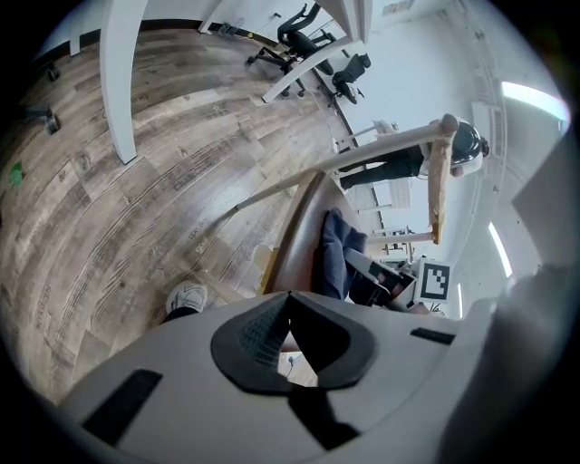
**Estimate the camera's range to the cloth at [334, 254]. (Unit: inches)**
approx. 7.7 in

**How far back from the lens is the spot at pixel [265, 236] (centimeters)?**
approx. 65.2 cm

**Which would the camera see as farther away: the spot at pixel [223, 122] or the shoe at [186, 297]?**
the spot at pixel [223, 122]

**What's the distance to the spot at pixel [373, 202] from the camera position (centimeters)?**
approx. 330.4 cm

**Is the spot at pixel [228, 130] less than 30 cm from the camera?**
no

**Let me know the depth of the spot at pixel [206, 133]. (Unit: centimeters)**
approx. 46.9 cm

